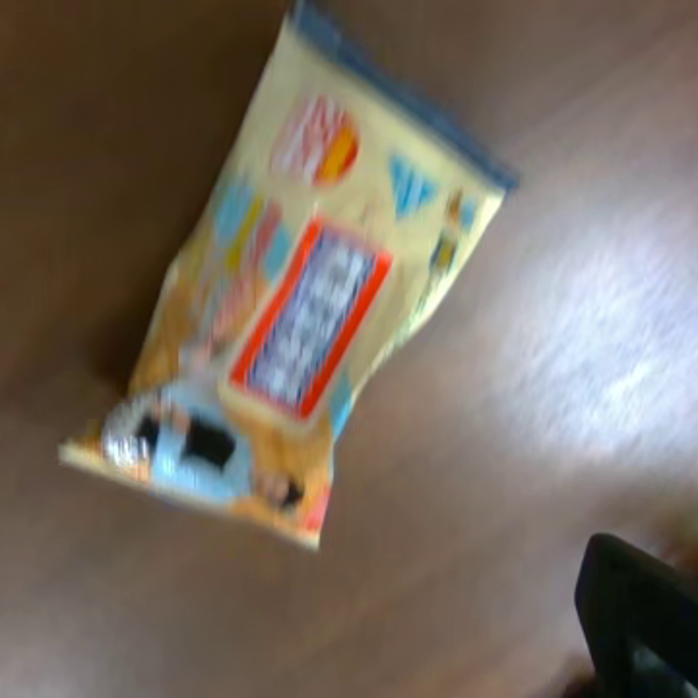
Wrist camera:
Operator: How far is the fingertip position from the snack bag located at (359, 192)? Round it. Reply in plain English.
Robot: Straight-line range from the fingertips to the snack bag located at (359, 192): 21 centimeters.
